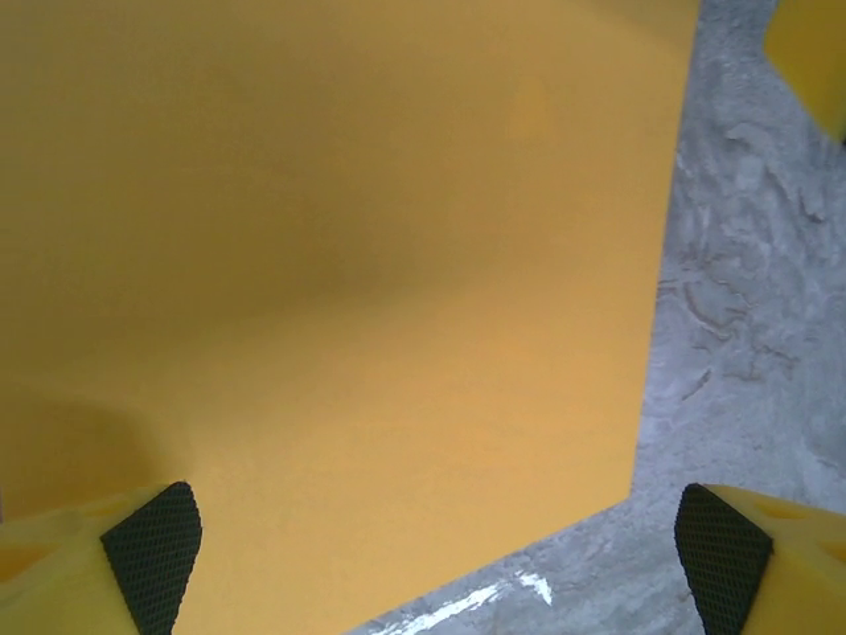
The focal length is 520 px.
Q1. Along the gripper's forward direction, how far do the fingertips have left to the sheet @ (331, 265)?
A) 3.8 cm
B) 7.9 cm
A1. A) 3.8 cm

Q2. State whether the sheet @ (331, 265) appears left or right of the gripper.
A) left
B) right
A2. A) left

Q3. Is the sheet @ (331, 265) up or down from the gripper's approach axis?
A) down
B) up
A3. B) up

